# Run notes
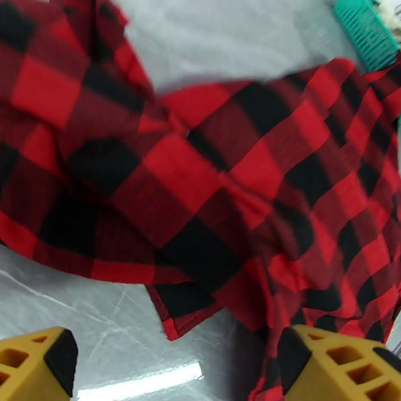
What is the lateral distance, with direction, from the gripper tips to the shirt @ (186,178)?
right 0.2 cm
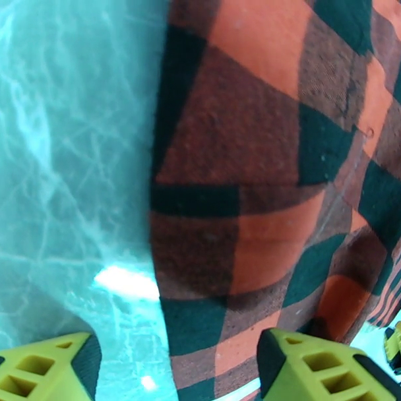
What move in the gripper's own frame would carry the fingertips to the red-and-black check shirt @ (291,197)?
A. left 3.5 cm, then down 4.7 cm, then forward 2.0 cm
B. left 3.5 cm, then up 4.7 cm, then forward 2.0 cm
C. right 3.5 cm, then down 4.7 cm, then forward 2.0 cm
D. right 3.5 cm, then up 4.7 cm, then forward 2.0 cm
D
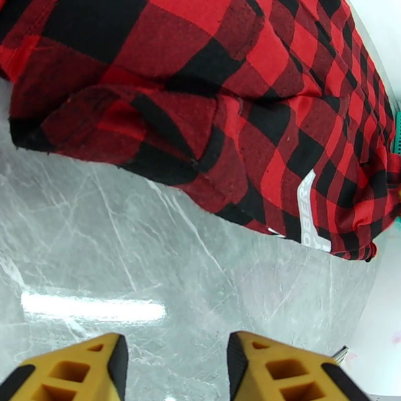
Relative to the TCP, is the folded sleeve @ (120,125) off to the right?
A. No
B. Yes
A
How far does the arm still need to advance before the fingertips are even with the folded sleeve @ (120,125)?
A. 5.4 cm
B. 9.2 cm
A
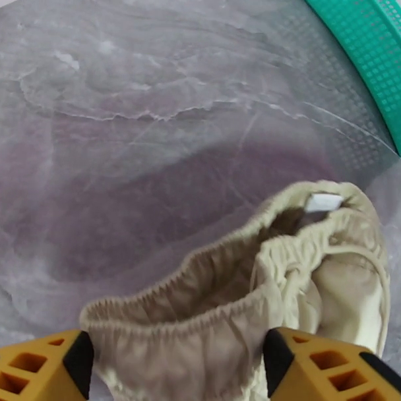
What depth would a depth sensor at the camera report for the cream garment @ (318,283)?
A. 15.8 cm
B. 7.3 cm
A
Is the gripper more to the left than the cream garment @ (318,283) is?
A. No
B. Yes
B
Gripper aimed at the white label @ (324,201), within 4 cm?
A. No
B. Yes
A
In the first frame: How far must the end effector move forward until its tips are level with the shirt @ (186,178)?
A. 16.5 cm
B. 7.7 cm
B
